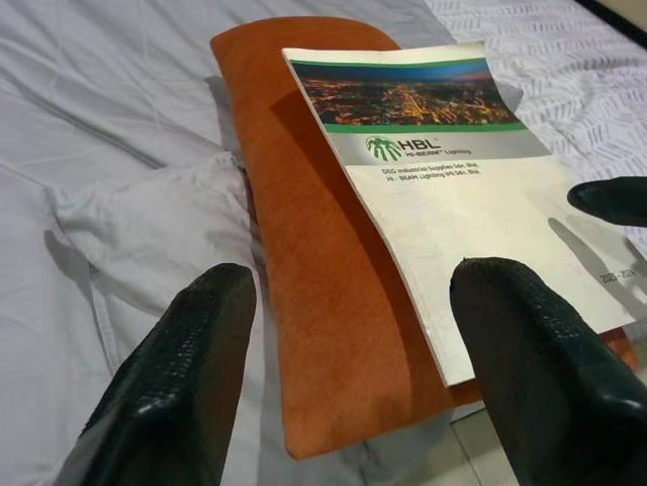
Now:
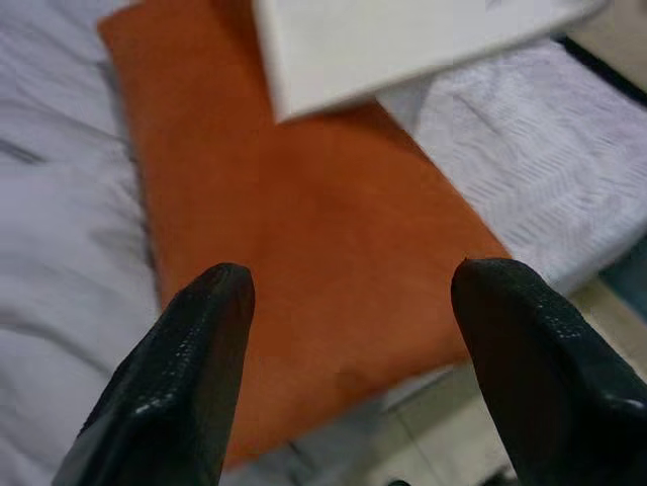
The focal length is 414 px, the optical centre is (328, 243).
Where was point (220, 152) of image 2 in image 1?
[324, 171]
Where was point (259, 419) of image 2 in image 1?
[351, 411]
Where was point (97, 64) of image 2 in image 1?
[207, 80]
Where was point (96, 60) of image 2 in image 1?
[206, 76]
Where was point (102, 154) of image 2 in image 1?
[214, 163]
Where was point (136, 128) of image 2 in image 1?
[247, 143]
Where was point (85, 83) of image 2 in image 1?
[197, 97]
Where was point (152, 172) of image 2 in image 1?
[261, 184]
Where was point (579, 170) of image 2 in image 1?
out of view
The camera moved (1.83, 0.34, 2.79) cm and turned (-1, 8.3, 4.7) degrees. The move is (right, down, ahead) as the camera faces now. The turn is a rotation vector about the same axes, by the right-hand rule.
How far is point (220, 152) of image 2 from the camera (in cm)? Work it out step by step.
In image 1: (324, 171)
Lens distortion: small
With the camera's turn undone = (324, 171) rotated by (1, -8.3, -4.7) degrees = (257, 166)
Shift in x = 257 - 220 = 37 px
Pixels from centre = 257 - 328 = -71 px
Depth = (focal length * move right - pixels from centre * move ahead) / shift = (414 * 1.83 - (-71) * 2.79) / 37 = (757.62 - (-198.09)) / 37 = 955.71 / 37 = 25.8 cm
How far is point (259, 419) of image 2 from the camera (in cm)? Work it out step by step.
In image 1: (351, 411)
Lens distortion: small
With the camera's turn undone = (351, 411) rotated by (1, -8.3, -4.7) degrees = (304, 403)
Shift in x = 304 - 259 = 45 px
Pixels from centre = 304 - 328 = -24 px
Depth = (focal length * move right - pixels from centre * move ahead) / shift = (414 * 1.83 - (-24) * 2.79) / 45 = (757.62 - (-66.96)) / 45 = 824.58 / 45 = 18.3 cm
